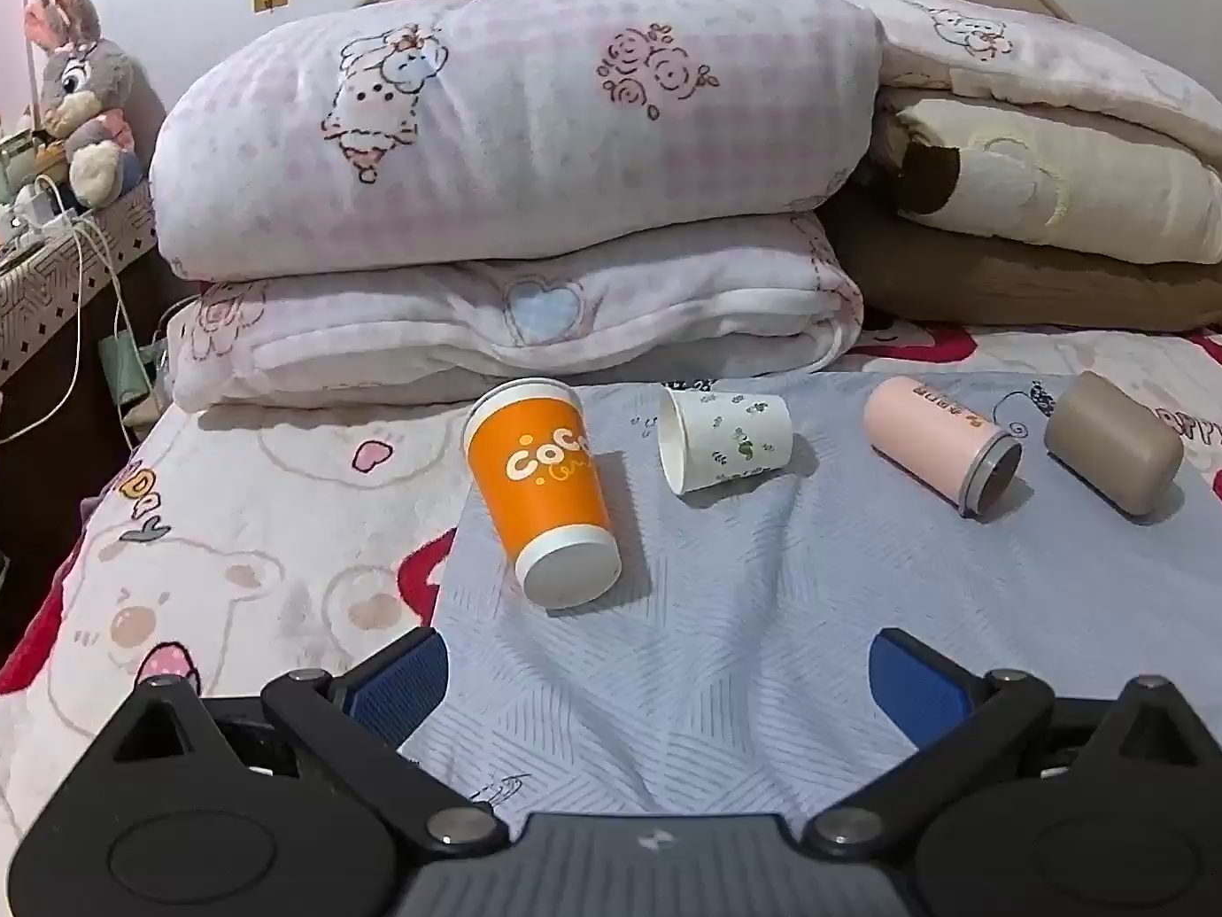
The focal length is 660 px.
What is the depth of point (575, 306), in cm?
52.8
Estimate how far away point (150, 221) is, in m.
0.905
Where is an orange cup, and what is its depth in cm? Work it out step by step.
Pixel: (522, 442)
Opposite edges: (487, 507), (597, 479)
Apparent size = √((597 - 487)² + (507 - 479)²) = 114 px
Physical size ≈ 6.9 cm
Distance from the camera = focal length · physical size / apparent size = 660 · 6.9 / 114 = 39.9 cm
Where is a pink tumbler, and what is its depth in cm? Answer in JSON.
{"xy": [955, 450], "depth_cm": 41.0}
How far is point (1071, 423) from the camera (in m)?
0.434
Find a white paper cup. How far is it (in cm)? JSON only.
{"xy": [714, 439], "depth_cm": 42.7}
